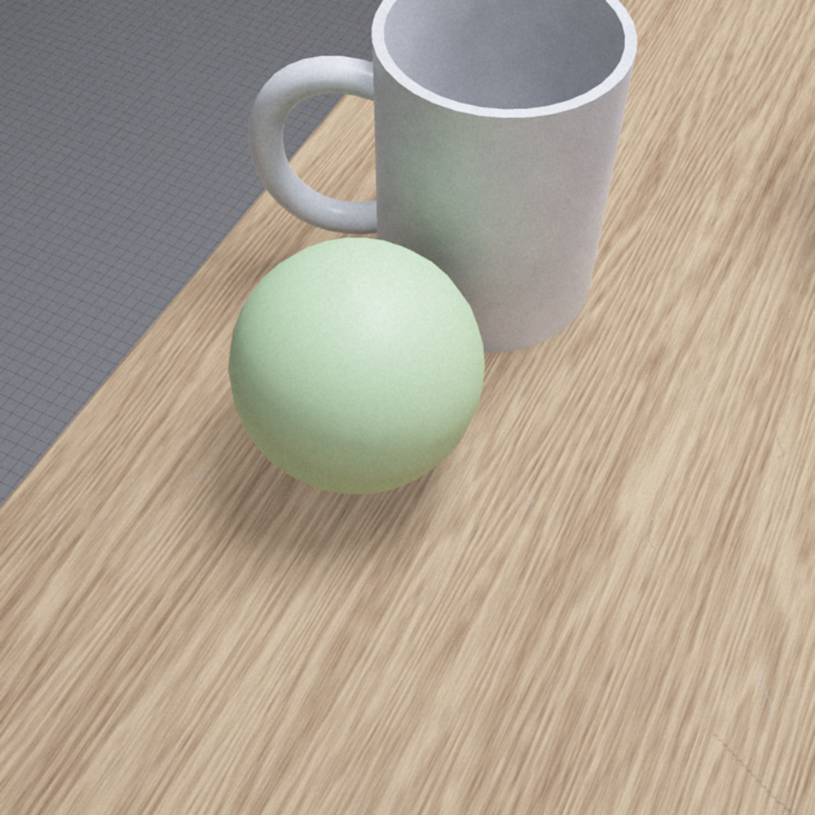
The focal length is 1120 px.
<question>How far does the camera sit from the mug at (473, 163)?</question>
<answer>The distance from the camera to the mug at (473, 163) is 28.5 centimeters.</answer>
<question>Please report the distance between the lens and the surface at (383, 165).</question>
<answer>The surface at (383, 165) sits 31.2 centimeters from the camera.</answer>
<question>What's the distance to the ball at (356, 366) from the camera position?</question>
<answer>The ball at (356, 366) sits 26.4 centimeters from the camera.</answer>
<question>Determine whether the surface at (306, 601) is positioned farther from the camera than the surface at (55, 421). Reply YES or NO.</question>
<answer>NO.</answer>
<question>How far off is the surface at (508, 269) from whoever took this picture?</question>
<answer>Looking through the camera, the surface at (508, 269) is about 31.5 centimeters away.</answer>
